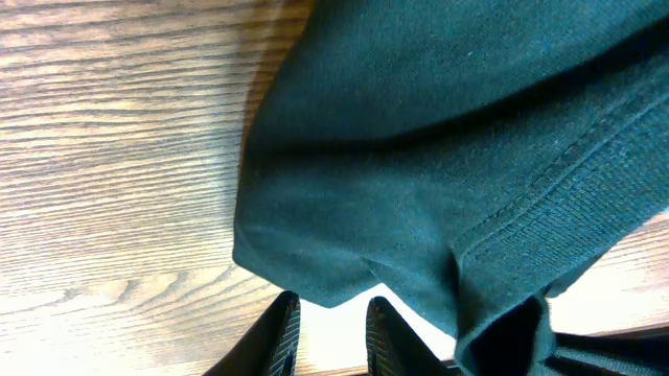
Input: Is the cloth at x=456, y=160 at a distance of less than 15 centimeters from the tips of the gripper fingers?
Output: Yes.
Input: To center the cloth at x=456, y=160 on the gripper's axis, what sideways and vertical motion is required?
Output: 4.8 centimeters right, 2.3 centimeters up.
